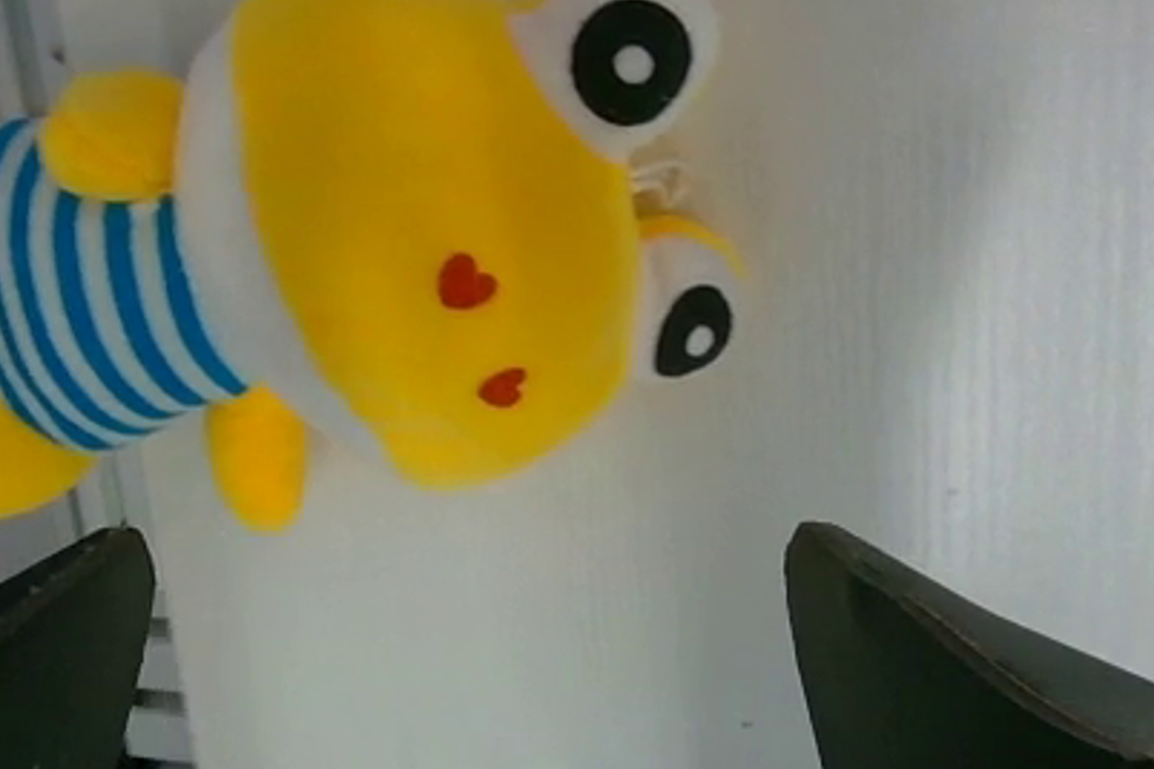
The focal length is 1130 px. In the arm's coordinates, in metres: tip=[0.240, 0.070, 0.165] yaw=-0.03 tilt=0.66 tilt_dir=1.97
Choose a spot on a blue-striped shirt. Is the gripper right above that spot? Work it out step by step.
Blue-striped shirt: at (101, 351)
Spot straight below the gripper: (611, 384)
Error right in the picture ~ -0.114 m
Error up in the picture ~ 0.004 m
Picture right, in the arm's axes = (cos(yaw), sin(yaw)) = (cos(-0.03), sin(-0.03)) = (1.000, -0.030)
Picture up, in the arm's axes = (-sin(yaw), cos(yaw)) = (0.030, 1.000)
Move = error right * picture right + error up * picture up = -0.114 * (1.000, -0.030) + 0.004 * (0.030, 1.000) = (-0.114, 0.007) m
Goal = tip + move = (0.240, 0.070) + (-0.114, 0.007) = (0.126, 0.077) m
Distance to move = sqrt((-0.114)**2 + 0.007**2) = 0.114 m
Lined up (within 0.02 m)? 0.114 >= 0.02, so no
